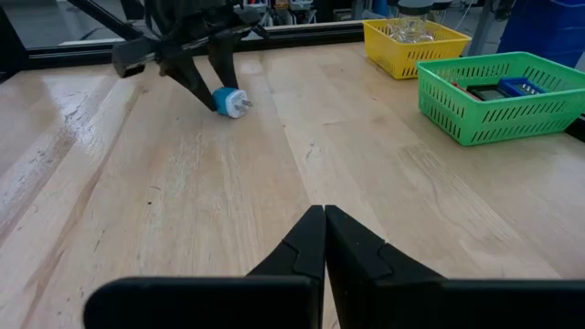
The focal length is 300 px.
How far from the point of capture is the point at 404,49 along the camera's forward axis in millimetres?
419

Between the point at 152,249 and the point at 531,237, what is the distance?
274 millimetres

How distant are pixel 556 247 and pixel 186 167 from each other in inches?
12.01

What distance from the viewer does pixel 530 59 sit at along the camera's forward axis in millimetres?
351

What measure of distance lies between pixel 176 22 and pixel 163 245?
0.234 meters

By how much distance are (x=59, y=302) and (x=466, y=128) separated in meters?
0.353

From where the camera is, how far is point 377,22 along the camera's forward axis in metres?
0.501

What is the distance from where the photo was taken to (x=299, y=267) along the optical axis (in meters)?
0.062

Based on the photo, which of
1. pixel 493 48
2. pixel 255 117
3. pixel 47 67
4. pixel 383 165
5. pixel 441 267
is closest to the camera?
pixel 441 267

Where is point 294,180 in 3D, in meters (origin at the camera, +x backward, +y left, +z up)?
(-0.271, -0.001, -0.012)

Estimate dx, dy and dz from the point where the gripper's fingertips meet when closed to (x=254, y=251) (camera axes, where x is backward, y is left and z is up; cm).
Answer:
(-10.1, 3.8, -4.1)

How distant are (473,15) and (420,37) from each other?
3748 millimetres

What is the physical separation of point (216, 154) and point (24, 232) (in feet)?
0.537

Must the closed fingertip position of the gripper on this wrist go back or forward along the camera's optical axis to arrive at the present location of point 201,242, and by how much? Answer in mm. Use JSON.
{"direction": "forward", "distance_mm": 109}

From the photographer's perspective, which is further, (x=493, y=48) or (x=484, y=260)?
(x=493, y=48)

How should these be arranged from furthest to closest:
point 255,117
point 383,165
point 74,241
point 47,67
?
point 47,67
point 255,117
point 383,165
point 74,241

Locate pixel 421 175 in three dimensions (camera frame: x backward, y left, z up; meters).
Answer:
(-0.273, -0.117, -0.008)

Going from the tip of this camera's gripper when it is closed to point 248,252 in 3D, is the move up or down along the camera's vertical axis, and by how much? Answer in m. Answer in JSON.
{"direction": "down", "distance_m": 0.041}

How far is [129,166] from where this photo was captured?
293 millimetres

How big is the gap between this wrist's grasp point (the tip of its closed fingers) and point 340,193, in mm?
150

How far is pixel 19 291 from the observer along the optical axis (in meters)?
0.190

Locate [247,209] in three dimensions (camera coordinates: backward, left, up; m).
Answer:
(-0.244, 0.038, -0.034)

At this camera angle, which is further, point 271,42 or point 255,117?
point 271,42

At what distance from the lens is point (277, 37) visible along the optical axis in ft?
1.926

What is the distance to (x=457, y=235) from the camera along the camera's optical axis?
0.217m

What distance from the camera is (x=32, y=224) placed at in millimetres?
235

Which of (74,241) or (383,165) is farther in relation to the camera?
(383,165)
